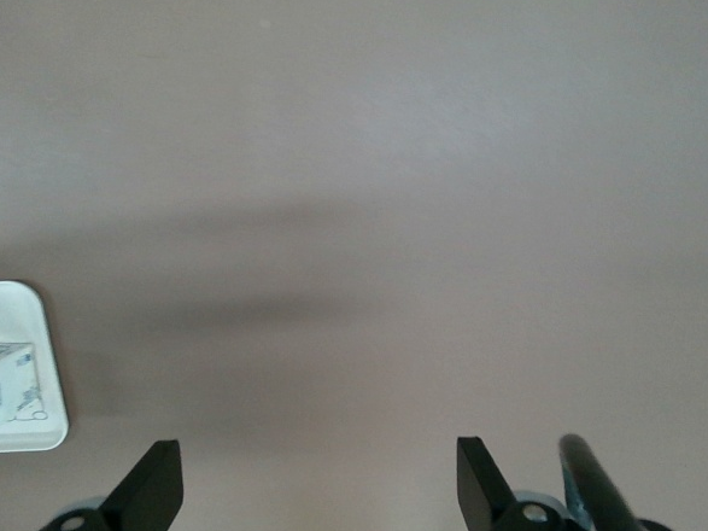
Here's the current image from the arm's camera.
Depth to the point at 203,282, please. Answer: Along the camera's viewing axis, the point at 203,282 is 21.1 inches out.
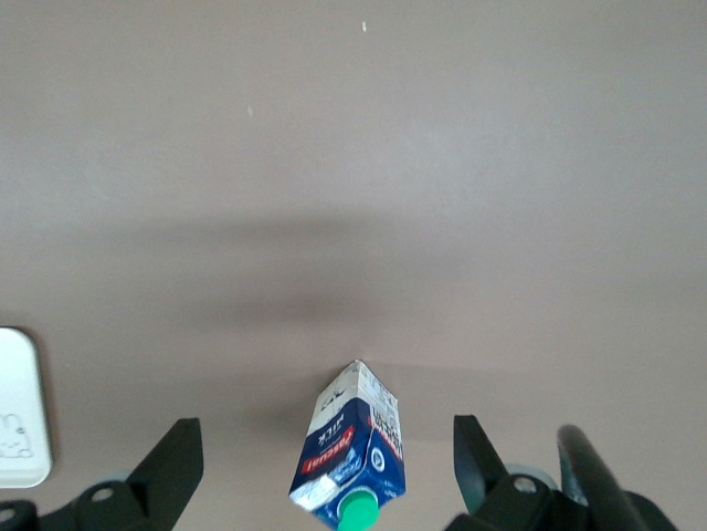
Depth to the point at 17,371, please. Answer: Along the camera's viewing axis, the point at 17,371 is 21.3 inches out.
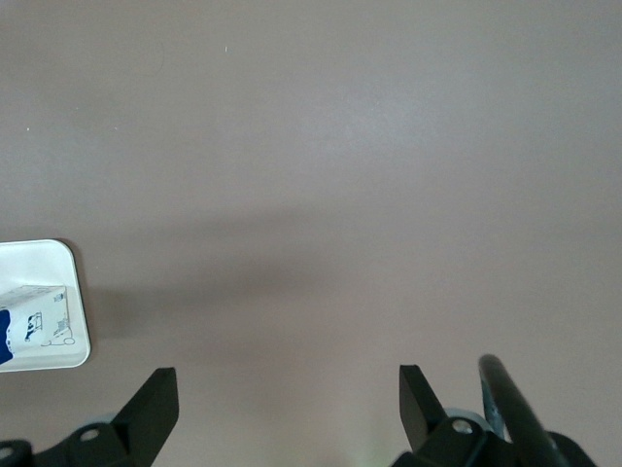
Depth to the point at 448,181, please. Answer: Along the camera's viewing axis, the point at 448,181 is 22.6 inches out.
